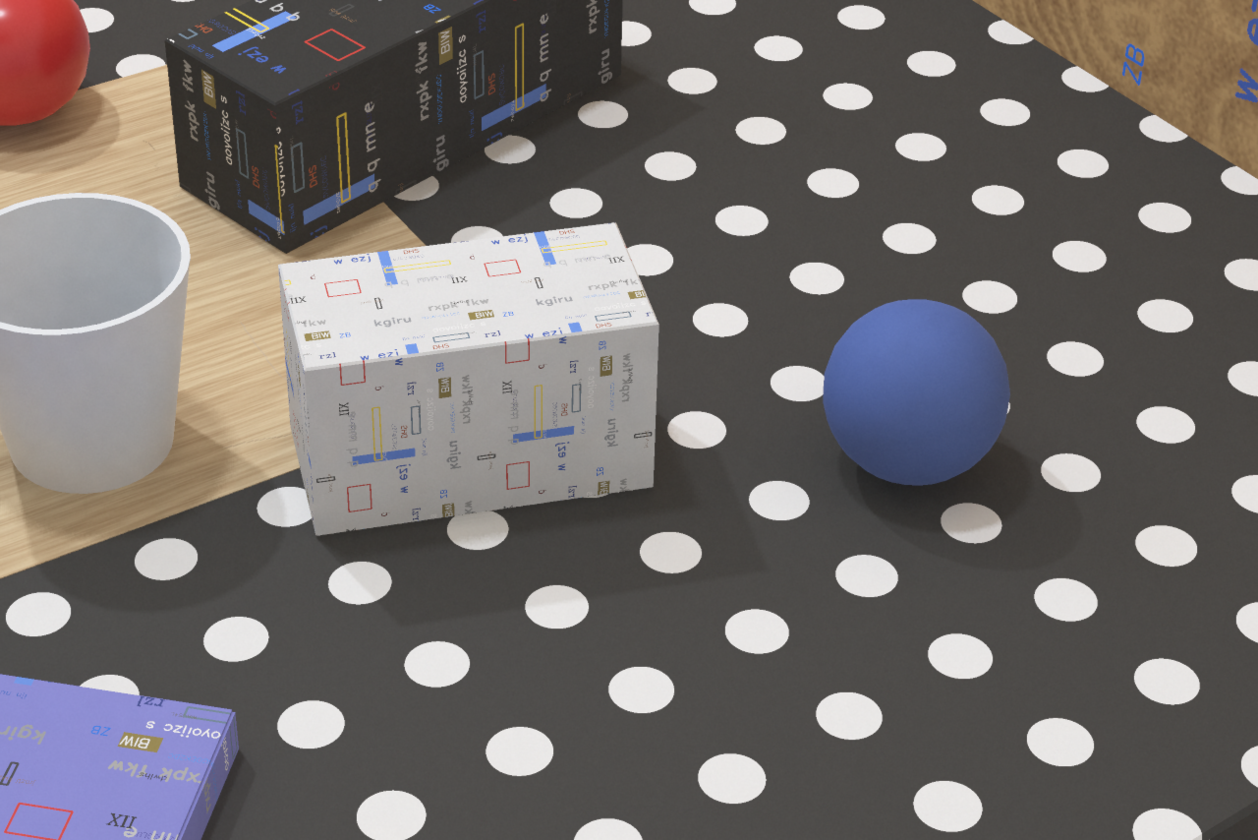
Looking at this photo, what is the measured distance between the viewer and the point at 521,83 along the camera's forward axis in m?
1.126

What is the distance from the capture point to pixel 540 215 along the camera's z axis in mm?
1092

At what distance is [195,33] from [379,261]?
179 millimetres

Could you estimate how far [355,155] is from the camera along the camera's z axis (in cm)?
106.9

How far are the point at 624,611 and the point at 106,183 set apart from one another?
0.333 meters

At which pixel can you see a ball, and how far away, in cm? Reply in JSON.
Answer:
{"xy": [916, 391], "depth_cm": 91.9}

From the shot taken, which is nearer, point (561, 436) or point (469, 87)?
point (561, 436)

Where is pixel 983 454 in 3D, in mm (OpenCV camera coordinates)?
(126, 12, 943)

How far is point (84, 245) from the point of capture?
0.961 meters

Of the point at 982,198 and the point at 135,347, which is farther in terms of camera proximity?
the point at 982,198

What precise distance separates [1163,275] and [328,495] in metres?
0.361

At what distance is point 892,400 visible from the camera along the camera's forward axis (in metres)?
0.921

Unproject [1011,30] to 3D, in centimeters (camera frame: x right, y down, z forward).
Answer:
(17.5, -17.8, 121.5)

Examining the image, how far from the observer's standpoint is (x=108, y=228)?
37.69 inches

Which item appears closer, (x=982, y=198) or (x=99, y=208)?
(x=99, y=208)

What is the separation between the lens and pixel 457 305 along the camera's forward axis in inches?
36.09

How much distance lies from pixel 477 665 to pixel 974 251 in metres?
0.310

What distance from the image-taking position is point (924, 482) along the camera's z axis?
3.096ft
